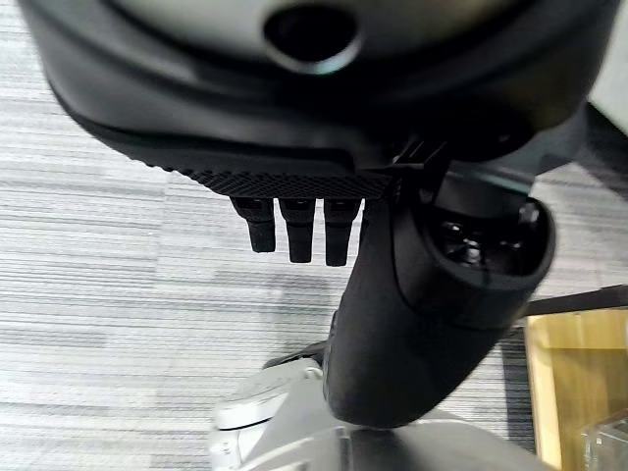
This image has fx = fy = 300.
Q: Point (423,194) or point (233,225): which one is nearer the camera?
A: point (423,194)
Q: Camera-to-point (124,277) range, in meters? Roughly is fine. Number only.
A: 0.54
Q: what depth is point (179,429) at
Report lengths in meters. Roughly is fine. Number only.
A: 0.50
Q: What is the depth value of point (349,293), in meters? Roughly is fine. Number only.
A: 0.08
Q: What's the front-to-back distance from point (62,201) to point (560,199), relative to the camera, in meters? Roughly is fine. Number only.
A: 0.10
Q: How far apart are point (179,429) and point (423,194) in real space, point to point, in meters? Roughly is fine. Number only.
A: 0.61
